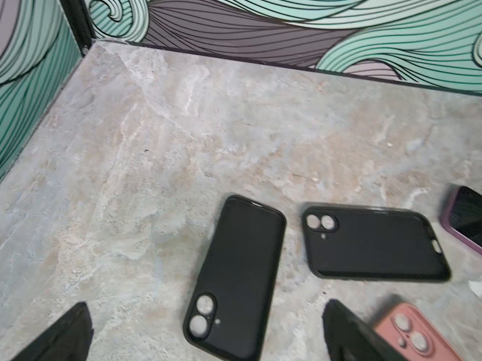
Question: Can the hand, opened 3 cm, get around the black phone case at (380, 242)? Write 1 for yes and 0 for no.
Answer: 0

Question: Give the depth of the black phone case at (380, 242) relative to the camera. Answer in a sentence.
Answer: The camera is separated from the black phone case at (380, 242) by 27.4 cm.

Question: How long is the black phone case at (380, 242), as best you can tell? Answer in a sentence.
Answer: The true length of the black phone case at (380, 242), not its pixel size, is 15.7 cm.

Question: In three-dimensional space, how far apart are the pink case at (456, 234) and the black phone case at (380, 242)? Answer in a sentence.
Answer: From the pink case at (456, 234) to the black phone case at (380, 242) it is 9.3 cm.

